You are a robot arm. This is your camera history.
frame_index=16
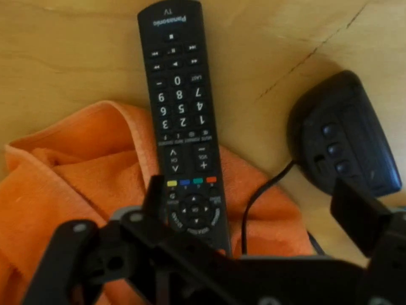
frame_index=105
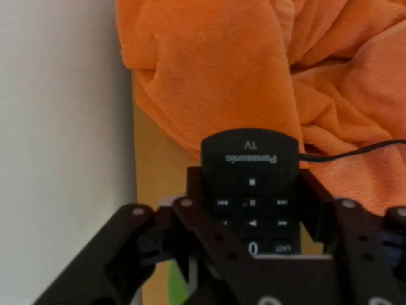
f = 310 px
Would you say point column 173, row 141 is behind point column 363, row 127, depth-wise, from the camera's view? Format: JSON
{"result": true}
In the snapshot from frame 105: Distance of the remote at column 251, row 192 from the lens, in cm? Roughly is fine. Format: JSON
{"result_cm": 15}
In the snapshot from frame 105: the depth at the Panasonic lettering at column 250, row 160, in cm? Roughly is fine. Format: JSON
{"result_cm": 15}
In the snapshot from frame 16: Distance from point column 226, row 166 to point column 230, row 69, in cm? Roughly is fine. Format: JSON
{"result_cm": 8}
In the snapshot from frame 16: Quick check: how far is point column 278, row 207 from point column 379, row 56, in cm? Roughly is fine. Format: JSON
{"result_cm": 15}
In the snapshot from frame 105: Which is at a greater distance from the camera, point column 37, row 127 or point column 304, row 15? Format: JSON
{"result": "point column 37, row 127"}
